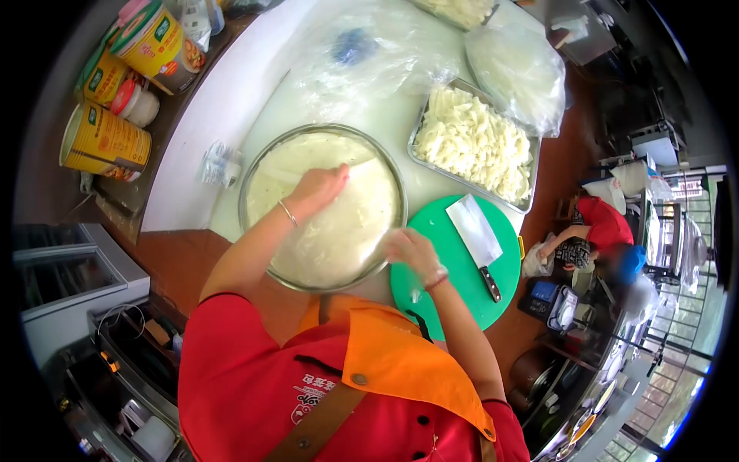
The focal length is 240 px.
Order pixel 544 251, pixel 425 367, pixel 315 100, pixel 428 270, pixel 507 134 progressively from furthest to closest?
pixel 544 251 > pixel 507 134 > pixel 315 100 > pixel 428 270 > pixel 425 367

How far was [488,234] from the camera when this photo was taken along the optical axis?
603 millimetres

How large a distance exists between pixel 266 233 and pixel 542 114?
2.988ft

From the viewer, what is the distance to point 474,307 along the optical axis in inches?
24.69

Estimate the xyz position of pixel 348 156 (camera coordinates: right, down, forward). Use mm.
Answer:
(-57, -188, 552)

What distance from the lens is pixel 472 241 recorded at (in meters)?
0.596

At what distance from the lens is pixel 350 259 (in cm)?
55.8

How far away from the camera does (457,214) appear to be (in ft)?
1.971

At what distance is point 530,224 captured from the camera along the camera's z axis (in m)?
1.427

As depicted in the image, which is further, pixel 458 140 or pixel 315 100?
pixel 458 140

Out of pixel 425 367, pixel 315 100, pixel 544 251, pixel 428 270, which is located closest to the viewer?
pixel 425 367

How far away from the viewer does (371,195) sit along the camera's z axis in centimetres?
56.7

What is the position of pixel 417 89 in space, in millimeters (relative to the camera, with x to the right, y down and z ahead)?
(130, -408, 572)

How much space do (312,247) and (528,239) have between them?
1571 mm

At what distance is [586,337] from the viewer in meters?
1.273

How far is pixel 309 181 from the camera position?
44.7 cm

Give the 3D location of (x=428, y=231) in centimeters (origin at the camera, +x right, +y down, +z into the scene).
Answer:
(14.5, -0.5, 59.5)

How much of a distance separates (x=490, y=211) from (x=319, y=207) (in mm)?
475

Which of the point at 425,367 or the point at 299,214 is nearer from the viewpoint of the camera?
the point at 425,367

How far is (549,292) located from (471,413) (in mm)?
1546

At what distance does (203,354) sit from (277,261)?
0.382 meters

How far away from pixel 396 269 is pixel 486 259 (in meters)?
0.257

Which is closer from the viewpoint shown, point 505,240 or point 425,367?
point 425,367
